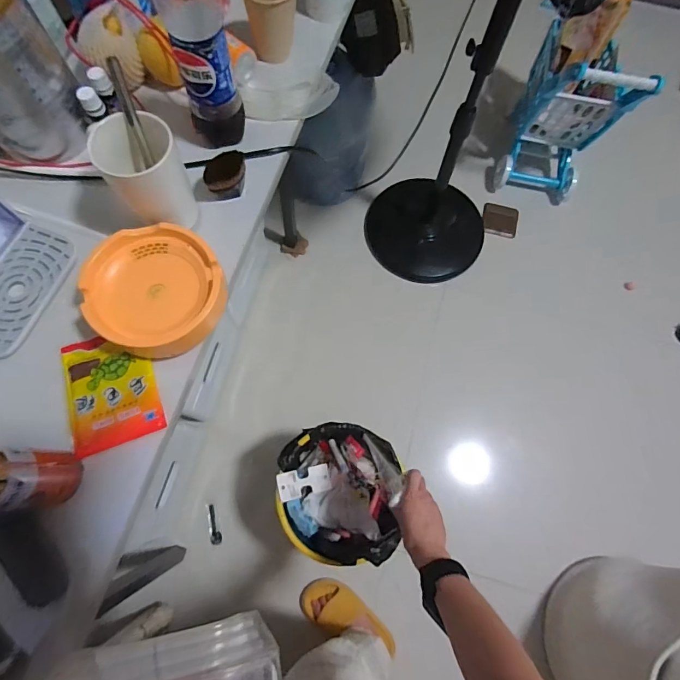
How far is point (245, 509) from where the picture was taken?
104.5 cm

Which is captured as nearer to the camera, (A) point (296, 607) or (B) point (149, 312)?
(B) point (149, 312)

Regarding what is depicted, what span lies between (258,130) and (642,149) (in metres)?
1.75

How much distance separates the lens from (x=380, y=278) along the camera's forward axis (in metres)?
1.31

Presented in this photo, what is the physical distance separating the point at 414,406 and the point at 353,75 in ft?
4.20

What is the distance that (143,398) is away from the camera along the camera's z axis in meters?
0.42

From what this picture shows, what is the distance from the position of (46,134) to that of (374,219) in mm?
926

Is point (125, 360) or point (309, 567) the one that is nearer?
point (125, 360)

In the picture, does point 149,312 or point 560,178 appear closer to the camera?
point 149,312

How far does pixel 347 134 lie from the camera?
1.03 m

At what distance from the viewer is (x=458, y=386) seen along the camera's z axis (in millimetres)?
1749

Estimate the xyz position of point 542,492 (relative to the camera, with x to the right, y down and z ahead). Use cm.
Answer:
(79.7, 60.1, 158.0)

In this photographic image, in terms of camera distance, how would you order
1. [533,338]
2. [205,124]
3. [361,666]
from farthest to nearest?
[533,338]
[361,666]
[205,124]

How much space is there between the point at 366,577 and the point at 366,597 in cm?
4.8

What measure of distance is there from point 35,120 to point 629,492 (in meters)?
1.79

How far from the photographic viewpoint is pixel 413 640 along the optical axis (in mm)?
1033

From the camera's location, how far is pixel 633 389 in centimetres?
132.0

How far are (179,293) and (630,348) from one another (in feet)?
4.71

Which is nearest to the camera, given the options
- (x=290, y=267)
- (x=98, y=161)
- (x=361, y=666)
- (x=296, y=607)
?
(x=98, y=161)

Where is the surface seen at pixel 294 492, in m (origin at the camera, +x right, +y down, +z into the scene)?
(-0.093, 0.310, 0.816)

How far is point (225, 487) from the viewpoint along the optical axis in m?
1.05

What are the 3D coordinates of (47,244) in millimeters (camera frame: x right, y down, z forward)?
(-334, -109, 461)

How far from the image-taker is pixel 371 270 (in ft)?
4.27
